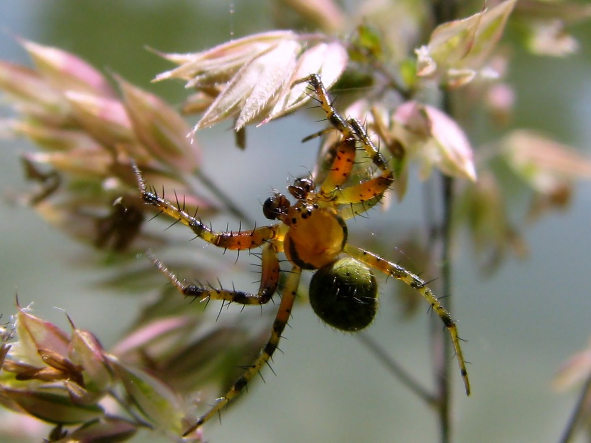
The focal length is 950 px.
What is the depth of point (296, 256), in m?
0.030
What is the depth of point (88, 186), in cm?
3.3
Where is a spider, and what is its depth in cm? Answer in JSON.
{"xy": [308, 248], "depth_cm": 3.0}
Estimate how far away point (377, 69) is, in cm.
2.9
